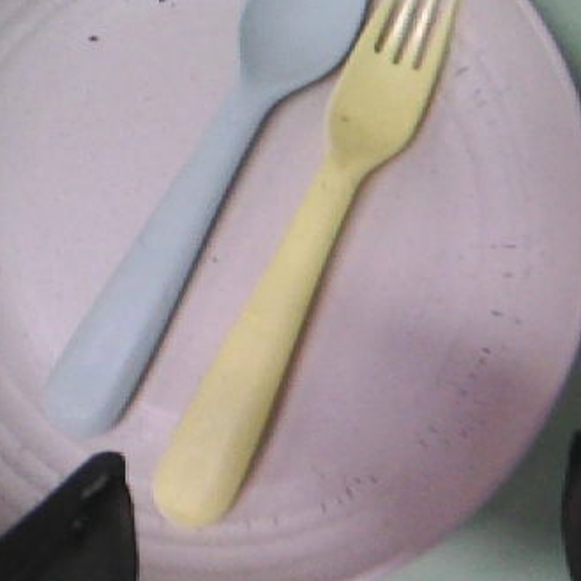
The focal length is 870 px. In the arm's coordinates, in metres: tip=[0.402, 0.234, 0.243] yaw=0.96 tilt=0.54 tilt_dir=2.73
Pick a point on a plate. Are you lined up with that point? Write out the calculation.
Plate: pixel (37, 92)
Spot straight below the gripper: (408, 466)
Offset right in the picture ≈ -0.103 m
Offset up in the picture ≈ 0.106 m
Picture right, in the arm's axes = (cos(yaw), sin(yaw)) = (cos(0.96), sin(0.96)) = (0.574, 0.819)
Picture up, in the arm's axes = (-sin(yaw), cos(yaw)) = (-0.819, 0.574)
Move = offset right * picture right + offset up * picture up = -0.103 * (0.574, 0.819) + 0.106 * (-0.819, 0.574) = (-0.146, -0.024) m
Goal = tip + move = (0.402, 0.234) + (-0.146, -0.024) = (0.256, 0.210) m
Length of the move = sqrt((-0.146)^2 + (-0.024)^2) = 0.148 m
Lined up (within 0.02 m)? 0.148 >= 0.02, so no
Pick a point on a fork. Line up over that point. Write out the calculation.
Fork: pixel (384, 92)
Spot straight below the gripper: (408, 466)
Offset right in the picture ≈ -0.004 m
Offset up in the picture ≈ 0.101 m
Picture right, in the arm's axes = (cos(yaw), sin(yaw)) = (cos(0.96), sin(0.96)) = (0.574, 0.819)
Picture up, in the arm's axes = (-sin(yaw), cos(yaw)) = (-0.819, 0.574)
Move = offset right * picture right + offset up * picture up = -0.004 * (0.574, 0.819) + 0.101 * (-0.819, 0.574) = (-0.085, 0.055) m
Goal = tip + move = (0.402, 0.234) + (-0.085, 0.055) = (0.317, 0.289) m
Length of the move = sqrt((-0.085)^2 + 0.055^2) = 0.101 m
Already lined up (within 0.02 m)? 0.101 >= 0.02, so no
